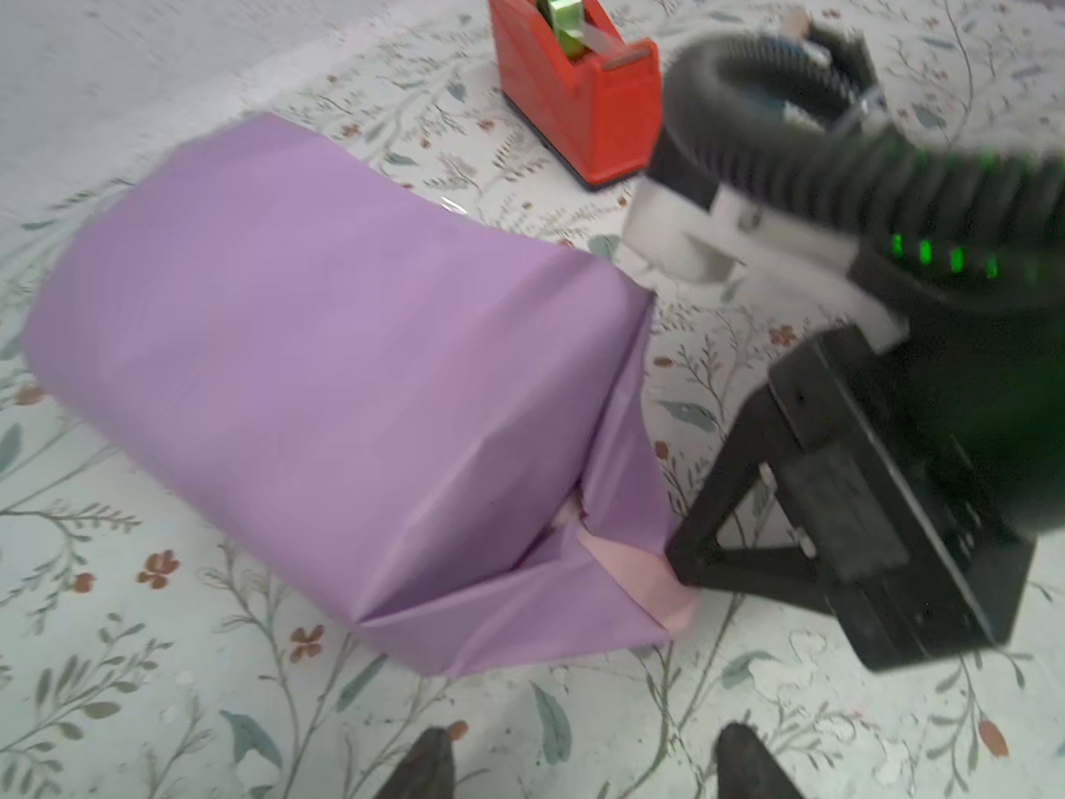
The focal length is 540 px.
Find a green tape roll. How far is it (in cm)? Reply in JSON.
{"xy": [560, 4], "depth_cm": 34.0}
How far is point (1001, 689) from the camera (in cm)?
18.3
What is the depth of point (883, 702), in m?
0.18
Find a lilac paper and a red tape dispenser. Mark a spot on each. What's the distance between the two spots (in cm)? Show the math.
Lilac paper: at (361, 366), depth ≈ 17.1 cm
Red tape dispenser: at (581, 81), depth ≈ 31.5 cm
Offset across the image ≈ 18.8 cm
Depth offset = 31.5 − 17.1 = 14.4 cm
Distance = √(offset across the image² + depth offset²) = √(18.8² + 14.4²) = 23.7 cm
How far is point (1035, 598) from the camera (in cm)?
19.8
